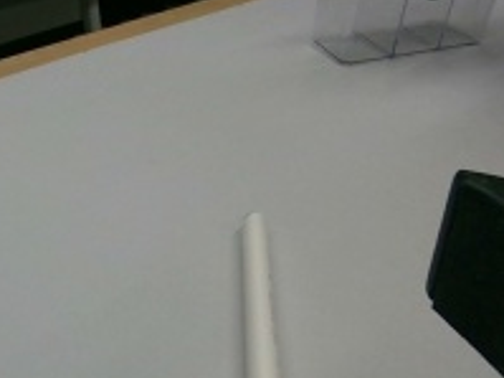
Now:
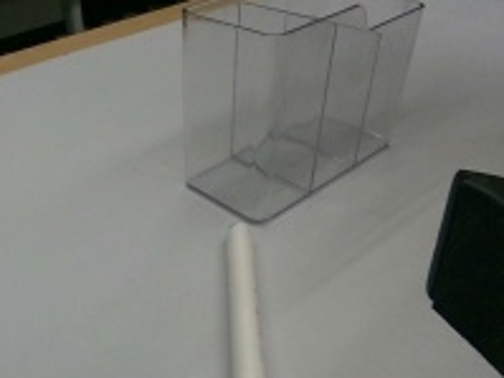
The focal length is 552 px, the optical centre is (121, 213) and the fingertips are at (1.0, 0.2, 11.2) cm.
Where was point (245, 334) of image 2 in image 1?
[259, 318]
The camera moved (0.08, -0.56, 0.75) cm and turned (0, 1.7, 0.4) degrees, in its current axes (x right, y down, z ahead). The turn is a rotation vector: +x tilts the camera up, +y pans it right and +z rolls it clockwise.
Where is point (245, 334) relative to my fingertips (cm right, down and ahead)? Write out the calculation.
Match in image 1: (259, 318)
Lens distortion: small
Without the rotation = (259, 318) rotated by (0, -1.7, -0.4) degrees = (242, 316)
Disparity in y = 316 - 334 = -18 px
Pixels from centre = 316 - 213 = 103 px
Depth = (focal length × move down - pixels from centre × move ahead) / disparity = (552 × (-0.56) - 103 × 0.75) / (-18) = (-309.12 - 77.25) / (-18) = -386.37 / (-18) = 21.5 cm
Right of the camera = (x - centre x) × depth / focal length = (245 - 121) × 21.5 / 552 = 4.8 cm
Down from the camera = (y - centre y) × depth / focal length = (334 - 213) × 21.5 / 552 = 4.7 cm
Offset = (right, down, depth) - fingertips = (4.8, 4.7, 21.5) - (1.0, 0.2, 11.2) = (3.8, 4.5, 10.3) cm
Between the fingers? no
